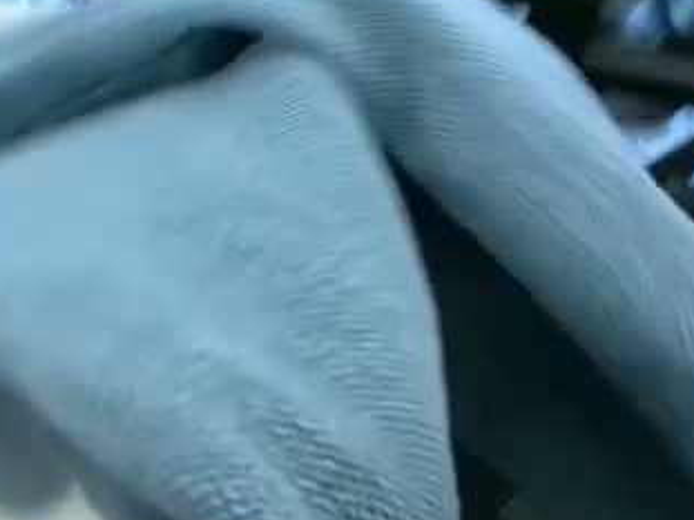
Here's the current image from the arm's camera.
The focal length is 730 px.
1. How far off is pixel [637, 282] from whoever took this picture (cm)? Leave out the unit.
8.9
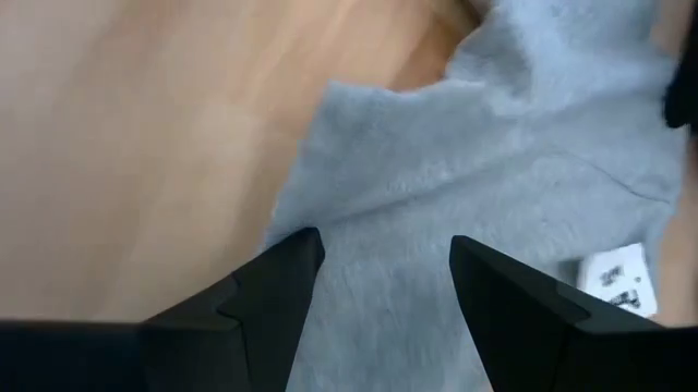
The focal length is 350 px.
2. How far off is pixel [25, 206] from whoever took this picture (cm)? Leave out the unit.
7.6
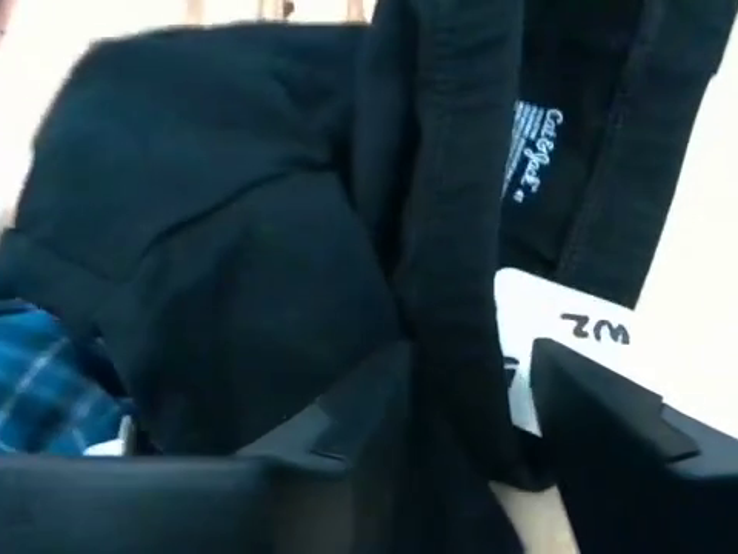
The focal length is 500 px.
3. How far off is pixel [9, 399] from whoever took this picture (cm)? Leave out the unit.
13.4
